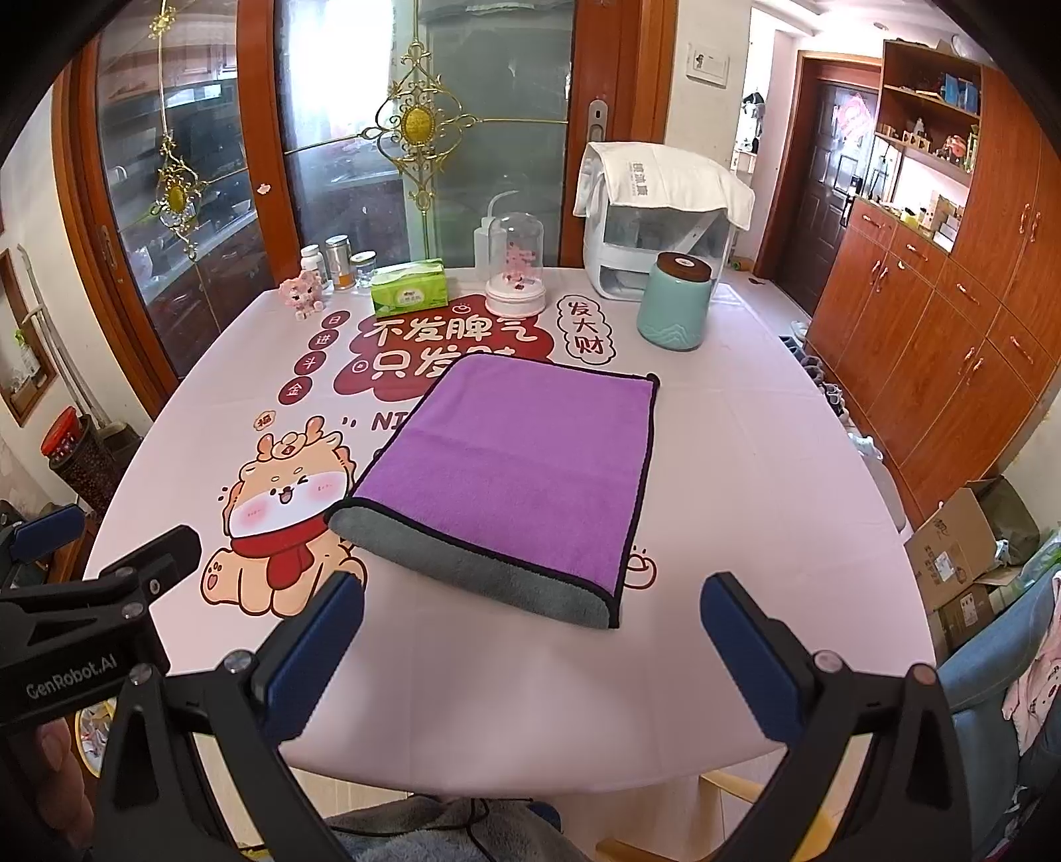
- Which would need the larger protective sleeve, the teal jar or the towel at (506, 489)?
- The towel
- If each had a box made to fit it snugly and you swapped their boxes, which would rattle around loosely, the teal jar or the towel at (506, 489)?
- The teal jar
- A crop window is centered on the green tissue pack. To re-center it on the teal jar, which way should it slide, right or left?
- Right
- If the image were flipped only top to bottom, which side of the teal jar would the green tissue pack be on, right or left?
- Left
